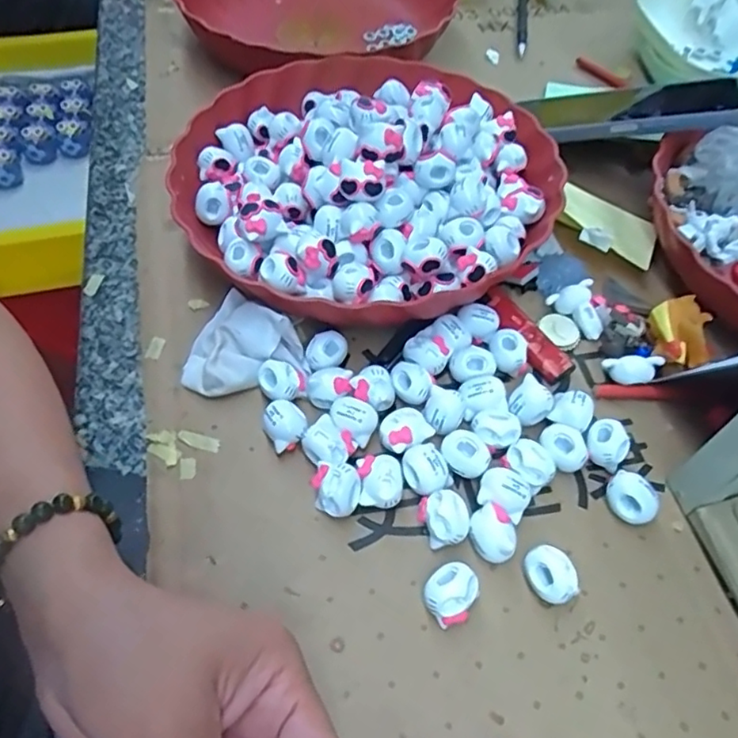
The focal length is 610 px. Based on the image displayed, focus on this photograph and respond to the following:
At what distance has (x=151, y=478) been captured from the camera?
1.022ft

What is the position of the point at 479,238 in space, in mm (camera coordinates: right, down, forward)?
(64, -75, 352)

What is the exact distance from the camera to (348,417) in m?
0.31

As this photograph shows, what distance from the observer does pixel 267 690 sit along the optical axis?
0.21 meters

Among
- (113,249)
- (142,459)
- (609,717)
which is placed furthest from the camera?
(113,249)

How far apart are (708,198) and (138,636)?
416 millimetres

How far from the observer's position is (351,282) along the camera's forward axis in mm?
326

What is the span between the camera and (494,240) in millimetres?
355

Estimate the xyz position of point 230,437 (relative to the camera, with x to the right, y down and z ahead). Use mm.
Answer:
(-74, 36, 325)

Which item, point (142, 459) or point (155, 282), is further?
point (155, 282)

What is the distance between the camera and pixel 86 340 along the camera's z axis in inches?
14.39

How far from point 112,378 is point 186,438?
0.07m

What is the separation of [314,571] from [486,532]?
8.3 cm

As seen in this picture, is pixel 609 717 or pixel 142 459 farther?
pixel 142 459

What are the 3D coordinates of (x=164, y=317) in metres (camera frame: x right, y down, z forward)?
(-0.125, -0.032, 0.372)

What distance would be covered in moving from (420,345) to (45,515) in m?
0.20

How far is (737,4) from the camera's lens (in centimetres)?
52.7

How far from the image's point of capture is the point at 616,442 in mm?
312

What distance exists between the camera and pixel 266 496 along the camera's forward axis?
30.7 centimetres

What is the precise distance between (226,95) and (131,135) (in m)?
0.10

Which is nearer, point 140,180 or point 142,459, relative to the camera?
point 142,459

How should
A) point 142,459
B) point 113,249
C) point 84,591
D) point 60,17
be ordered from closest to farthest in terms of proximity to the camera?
1. point 84,591
2. point 142,459
3. point 113,249
4. point 60,17

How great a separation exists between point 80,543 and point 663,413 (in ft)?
1.00
